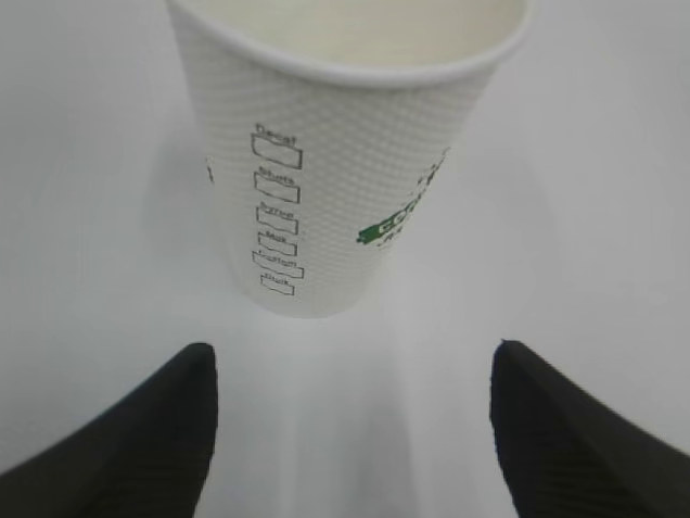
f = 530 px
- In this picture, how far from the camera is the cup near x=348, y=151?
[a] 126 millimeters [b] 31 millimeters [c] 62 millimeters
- a
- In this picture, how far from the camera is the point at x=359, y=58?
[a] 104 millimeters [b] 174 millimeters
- b
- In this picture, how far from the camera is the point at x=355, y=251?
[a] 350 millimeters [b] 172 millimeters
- b
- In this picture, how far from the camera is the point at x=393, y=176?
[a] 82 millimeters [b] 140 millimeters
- b
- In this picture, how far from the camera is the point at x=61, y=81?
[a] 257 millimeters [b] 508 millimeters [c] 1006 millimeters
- a
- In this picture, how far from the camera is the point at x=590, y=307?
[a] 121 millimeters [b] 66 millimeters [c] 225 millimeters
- c
